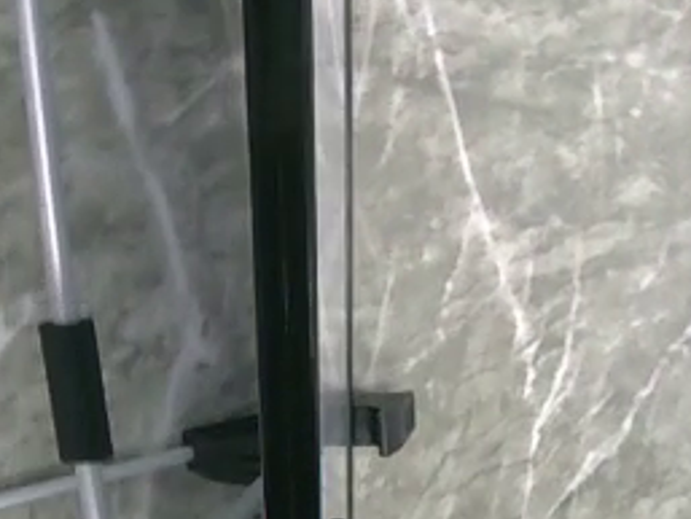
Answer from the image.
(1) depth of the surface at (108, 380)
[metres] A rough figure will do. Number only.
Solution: 0.30
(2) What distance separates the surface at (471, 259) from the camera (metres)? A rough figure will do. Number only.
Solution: 0.37
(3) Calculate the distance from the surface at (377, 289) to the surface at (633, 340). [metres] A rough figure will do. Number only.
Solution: 0.12
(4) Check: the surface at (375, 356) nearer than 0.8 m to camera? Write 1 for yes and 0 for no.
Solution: 1
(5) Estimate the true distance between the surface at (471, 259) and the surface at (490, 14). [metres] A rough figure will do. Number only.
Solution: 0.08
